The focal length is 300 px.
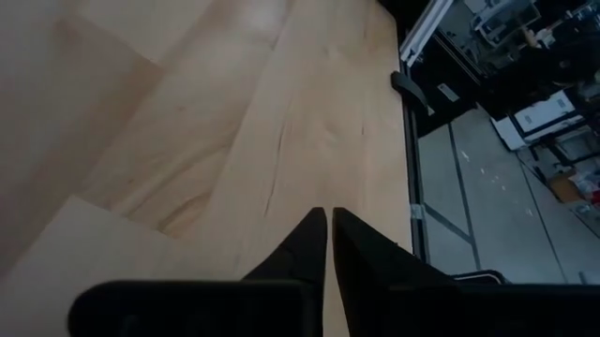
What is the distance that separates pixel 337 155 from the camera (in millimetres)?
219

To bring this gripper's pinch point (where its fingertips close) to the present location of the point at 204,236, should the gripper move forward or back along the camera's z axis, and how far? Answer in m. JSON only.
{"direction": "forward", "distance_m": 0.025}

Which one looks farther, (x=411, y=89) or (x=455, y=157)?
(x=455, y=157)

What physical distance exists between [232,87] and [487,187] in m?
3.11

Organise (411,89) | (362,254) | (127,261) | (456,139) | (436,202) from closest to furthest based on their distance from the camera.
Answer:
(362,254)
(127,261)
(411,89)
(436,202)
(456,139)

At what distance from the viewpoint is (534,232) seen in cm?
298.6

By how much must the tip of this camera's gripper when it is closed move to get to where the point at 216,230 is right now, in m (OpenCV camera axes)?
(-0.049, 0.008, 0.029)

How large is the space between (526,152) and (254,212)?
4.63 meters

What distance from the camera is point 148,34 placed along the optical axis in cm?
16.4

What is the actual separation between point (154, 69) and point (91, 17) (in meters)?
0.04

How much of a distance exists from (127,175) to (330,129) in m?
0.14

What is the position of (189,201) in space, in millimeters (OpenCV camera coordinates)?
(-51, 14, 137)

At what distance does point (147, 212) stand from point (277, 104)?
0.364 feet

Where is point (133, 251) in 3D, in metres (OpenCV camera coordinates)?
(-0.064, 0.030, 0.115)

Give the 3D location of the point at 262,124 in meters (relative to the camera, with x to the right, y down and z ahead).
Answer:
(-0.025, -0.029, 0.187)

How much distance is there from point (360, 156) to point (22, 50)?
199 mm

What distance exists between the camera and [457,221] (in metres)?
2.13

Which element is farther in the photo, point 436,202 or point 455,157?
point 455,157

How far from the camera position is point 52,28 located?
0.437 feet

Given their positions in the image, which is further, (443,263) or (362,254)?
(443,263)

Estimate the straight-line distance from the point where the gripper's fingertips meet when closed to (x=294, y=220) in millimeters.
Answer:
62

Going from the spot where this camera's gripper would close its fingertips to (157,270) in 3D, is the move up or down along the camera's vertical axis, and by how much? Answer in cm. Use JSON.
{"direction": "down", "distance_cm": 1.9}

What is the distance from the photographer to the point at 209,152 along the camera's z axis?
6.10 inches

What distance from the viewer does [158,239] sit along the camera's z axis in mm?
122

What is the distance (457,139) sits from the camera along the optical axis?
2873 millimetres

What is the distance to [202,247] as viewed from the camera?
0.431 feet

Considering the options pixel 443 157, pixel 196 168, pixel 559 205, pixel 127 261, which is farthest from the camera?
pixel 559 205
